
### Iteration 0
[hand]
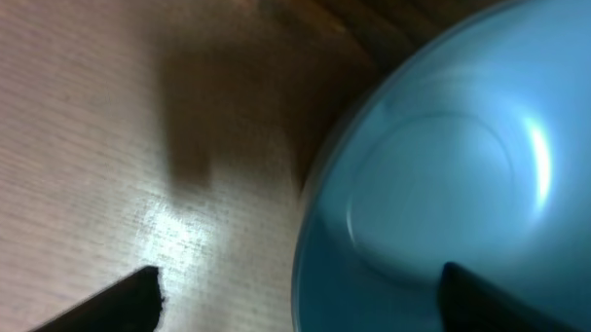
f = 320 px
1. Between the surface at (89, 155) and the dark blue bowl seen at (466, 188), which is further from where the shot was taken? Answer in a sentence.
Ranking the dark blue bowl seen at (466, 188) and the surface at (89, 155) by depth, the farther comes out as the dark blue bowl seen at (466, 188).
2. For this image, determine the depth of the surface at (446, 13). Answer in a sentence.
From the viewpoint of this photo, the surface at (446, 13) is 0.142 metres away.

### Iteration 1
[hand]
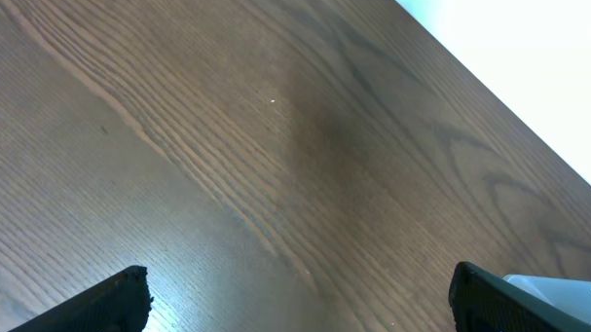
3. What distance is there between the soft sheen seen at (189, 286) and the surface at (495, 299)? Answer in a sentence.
The surface at (495, 299) lies at a distance from the soft sheen seen at (189, 286) of about 0.310 metres.
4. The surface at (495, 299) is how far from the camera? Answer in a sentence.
Along the camera's viewing axis, the surface at (495, 299) is 0.076 metres out.
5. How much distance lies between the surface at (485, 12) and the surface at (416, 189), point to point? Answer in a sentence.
Measured in 3D, the distance from the surface at (485, 12) to the surface at (416, 189) is 0.216 metres.
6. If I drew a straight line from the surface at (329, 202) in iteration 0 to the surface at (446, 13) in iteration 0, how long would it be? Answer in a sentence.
The vector from the surface at (329, 202) in iteration 0 to the surface at (446, 13) in iteration 0 has a length of 0.100 metres.

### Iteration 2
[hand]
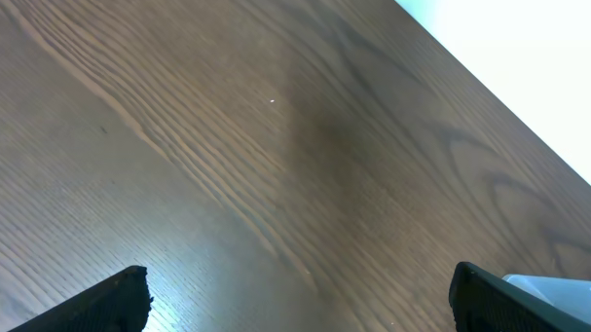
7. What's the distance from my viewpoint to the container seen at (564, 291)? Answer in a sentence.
The camera sees the container seen at (564, 291) at a depth of 0.402 metres.
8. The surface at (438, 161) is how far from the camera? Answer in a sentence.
The surface at (438, 161) is at a depth of 0.411 metres.
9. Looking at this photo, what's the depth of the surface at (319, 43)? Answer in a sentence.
The camera sees the surface at (319, 43) at a depth of 0.403 metres.

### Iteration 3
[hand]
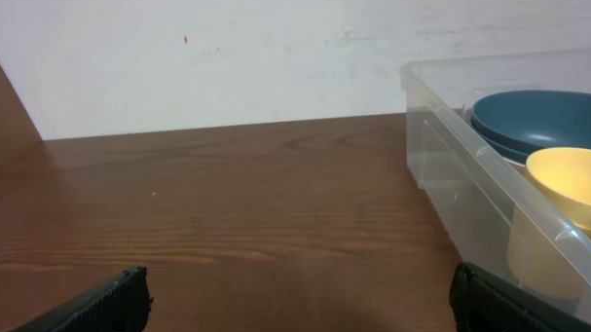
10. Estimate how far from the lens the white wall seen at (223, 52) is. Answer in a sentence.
The camera sees the white wall seen at (223, 52) at a depth of 0.550 metres.
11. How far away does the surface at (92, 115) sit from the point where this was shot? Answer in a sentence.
Relative to the camera, the surface at (92, 115) sits at a depth of 0.615 metres.
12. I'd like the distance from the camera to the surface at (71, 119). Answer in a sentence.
The surface at (71, 119) has a depth from the camera of 0.621 metres.
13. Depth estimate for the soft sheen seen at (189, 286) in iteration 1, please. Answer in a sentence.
The soft sheen seen at (189, 286) in iteration 1 has a depth from the camera of 0.326 metres.
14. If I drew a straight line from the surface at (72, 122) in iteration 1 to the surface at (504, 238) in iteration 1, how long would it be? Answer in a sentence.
The straight-line distance between the surface at (72, 122) in iteration 1 and the surface at (504, 238) in iteration 1 is 0.536 metres.
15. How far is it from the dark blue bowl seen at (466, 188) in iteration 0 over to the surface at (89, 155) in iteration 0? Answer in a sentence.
As the crow flies, the dark blue bowl seen at (466, 188) in iteration 0 to the surface at (89, 155) in iteration 0 is 0.177 metres.
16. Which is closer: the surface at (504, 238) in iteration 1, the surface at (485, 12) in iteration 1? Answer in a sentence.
For the surface at (504, 238) in iteration 1 versus the surface at (485, 12) in iteration 1, closer to the camera is the surface at (485, 12) in iteration 1.
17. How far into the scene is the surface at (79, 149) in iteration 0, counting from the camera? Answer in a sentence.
Measured from the camera, the surface at (79, 149) in iteration 0 is 0.129 metres away.
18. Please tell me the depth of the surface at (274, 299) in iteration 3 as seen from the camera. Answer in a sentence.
The surface at (274, 299) in iteration 3 appears at a camera distance of 0.280 metres.
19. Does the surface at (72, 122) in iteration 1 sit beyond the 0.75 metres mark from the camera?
No
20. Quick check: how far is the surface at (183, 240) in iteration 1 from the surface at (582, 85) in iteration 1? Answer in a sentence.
The estimated distance from the surface at (582, 85) in iteration 1 to the surface at (183, 240) in iteration 1 is 0.464 metres.
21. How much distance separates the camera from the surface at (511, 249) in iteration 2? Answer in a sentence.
Measured from the camera, the surface at (511, 249) in iteration 2 is 0.412 metres away.
